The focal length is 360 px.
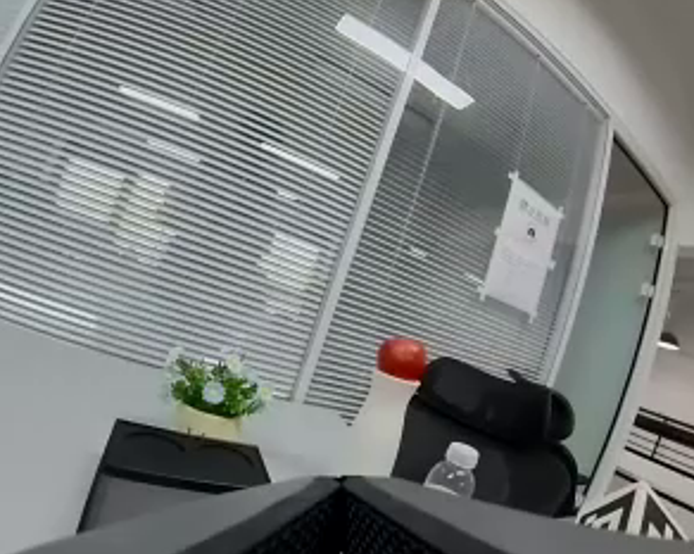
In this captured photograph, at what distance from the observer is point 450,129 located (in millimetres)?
1199

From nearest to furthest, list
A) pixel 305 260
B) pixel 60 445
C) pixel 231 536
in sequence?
pixel 231 536, pixel 60 445, pixel 305 260

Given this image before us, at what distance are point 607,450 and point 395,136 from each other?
87.39 inches

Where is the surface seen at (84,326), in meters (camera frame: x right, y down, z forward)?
(-0.690, 0.126, 0.810)

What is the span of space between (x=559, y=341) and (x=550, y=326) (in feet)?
0.265

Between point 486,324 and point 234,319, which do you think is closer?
point 234,319

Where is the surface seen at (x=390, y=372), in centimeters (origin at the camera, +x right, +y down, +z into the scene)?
(7.0, 15.0, 54.8)

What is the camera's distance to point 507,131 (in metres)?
1.305

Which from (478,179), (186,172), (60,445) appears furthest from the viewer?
(478,179)

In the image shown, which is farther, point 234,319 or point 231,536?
point 234,319

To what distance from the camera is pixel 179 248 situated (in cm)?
90.0

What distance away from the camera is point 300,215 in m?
1.018

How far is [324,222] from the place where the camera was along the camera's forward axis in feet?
3.427

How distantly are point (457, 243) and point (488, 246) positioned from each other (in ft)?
0.491

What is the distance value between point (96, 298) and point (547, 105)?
183.8 cm

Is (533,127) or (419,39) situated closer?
(419,39)

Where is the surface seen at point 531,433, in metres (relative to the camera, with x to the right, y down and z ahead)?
(0.419, 0.352, 0.718)

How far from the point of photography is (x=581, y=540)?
53 mm

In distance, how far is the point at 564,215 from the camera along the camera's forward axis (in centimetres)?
147.0

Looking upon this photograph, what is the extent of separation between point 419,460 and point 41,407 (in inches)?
30.86

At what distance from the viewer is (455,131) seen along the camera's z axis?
3.967ft

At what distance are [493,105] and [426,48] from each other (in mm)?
341

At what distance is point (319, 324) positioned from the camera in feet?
3.415
